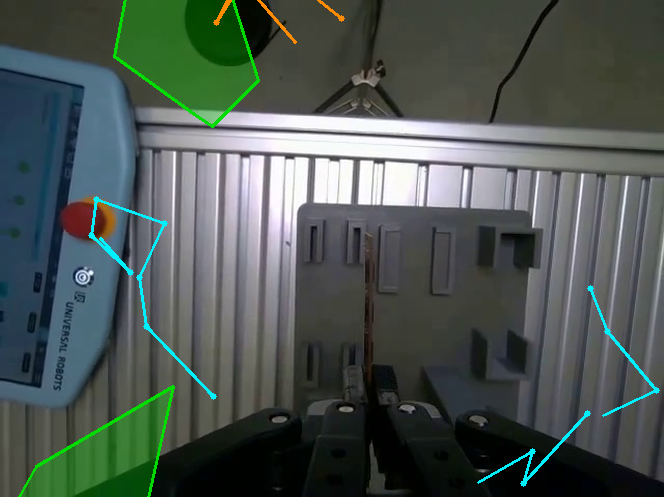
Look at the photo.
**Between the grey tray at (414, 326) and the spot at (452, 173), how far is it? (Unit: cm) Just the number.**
14

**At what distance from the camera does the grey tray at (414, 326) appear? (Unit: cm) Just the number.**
37

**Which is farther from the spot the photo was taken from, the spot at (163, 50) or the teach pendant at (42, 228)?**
spot at (163, 50)

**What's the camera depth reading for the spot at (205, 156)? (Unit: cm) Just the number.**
37

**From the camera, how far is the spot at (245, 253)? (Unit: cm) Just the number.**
37

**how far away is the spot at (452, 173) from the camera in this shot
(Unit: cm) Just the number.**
36

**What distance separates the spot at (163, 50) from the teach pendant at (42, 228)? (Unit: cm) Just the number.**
101

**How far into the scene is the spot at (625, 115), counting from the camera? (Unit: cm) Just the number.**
114

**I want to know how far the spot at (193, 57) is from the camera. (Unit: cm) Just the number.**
115

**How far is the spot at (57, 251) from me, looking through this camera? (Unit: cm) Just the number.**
34

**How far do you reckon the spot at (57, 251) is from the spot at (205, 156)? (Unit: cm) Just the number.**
15

